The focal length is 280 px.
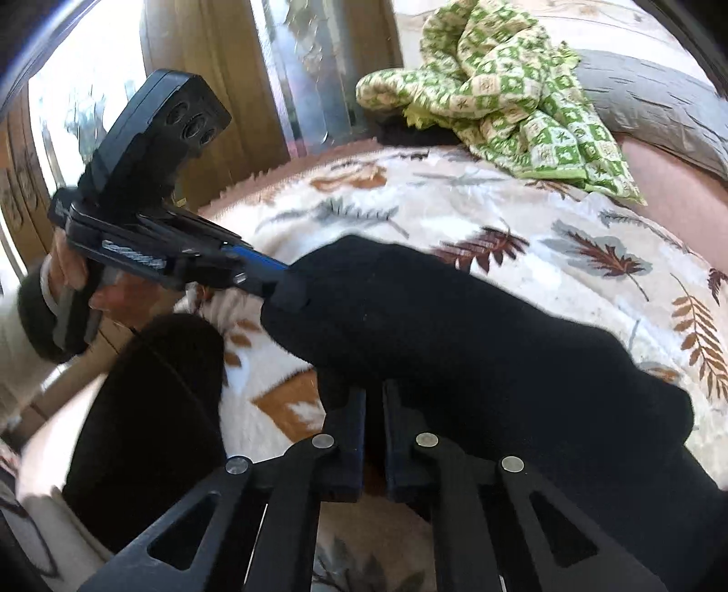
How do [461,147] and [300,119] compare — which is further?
[300,119]

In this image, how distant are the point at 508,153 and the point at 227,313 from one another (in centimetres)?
55.6

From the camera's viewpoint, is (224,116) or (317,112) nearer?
(224,116)

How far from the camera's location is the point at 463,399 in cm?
12.1

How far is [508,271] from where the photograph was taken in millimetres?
235

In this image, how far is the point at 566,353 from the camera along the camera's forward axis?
0.403 ft

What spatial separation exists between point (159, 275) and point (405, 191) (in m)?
0.35

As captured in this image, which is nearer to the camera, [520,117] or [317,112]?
[520,117]

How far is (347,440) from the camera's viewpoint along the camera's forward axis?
78 millimetres

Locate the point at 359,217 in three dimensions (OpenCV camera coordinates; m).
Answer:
(-0.015, -0.115, 0.324)

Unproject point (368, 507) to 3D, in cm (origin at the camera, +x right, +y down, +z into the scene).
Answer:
(-0.2, 10.1, 12.2)

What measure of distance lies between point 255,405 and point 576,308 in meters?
0.27

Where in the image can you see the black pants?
(455,328)

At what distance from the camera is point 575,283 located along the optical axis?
0.699 feet

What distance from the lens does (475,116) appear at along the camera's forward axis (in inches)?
16.40

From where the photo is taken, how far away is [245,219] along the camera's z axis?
400 mm

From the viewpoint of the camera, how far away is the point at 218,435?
0.17 metres

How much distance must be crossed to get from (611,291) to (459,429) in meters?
0.23
